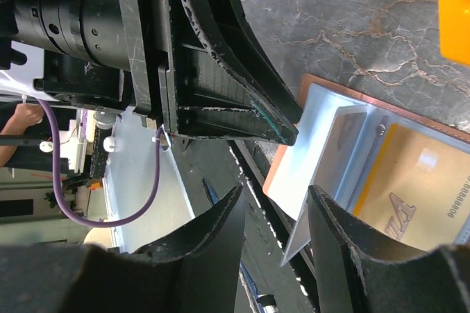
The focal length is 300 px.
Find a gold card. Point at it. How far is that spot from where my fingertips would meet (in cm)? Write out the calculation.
Where the fingertips would meet: pixel (276, 191), depth ≈ 14.9 cm
Gold card: pixel (428, 179), depth ≈ 15.1 cm
Ahead = object depth − fingertip depth = 15.1 − 14.9 = 0.2 cm
Right of the fingertips ≈ 7.7 cm
Down from the fingertips ≈ -0.6 cm
Total distance = √(ahead² + right² + down²) = √(0.2² + 7.7² + (-0.6)²) = 7.7 cm
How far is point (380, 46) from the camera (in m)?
0.182
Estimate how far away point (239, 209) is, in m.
0.122
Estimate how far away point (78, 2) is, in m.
0.165
